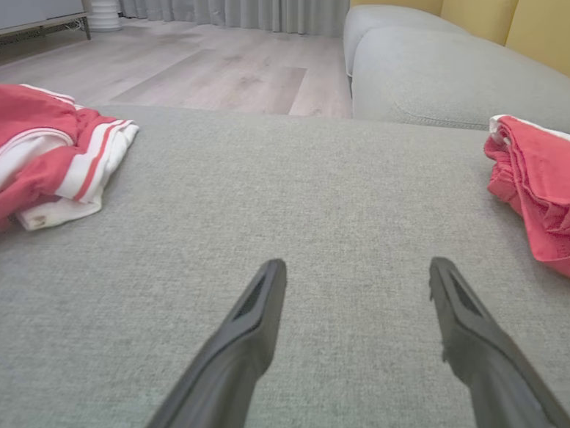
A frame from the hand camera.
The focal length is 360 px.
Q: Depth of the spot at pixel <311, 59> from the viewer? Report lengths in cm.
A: about 250.5cm
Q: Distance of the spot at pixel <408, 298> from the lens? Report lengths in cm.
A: about 17.5cm
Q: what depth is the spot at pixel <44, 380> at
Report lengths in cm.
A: about 15.7cm
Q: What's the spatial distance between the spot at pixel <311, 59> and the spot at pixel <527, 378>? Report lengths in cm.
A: about 267.5cm
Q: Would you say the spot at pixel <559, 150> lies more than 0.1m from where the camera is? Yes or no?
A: yes
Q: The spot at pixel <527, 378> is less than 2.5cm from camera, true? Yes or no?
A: no
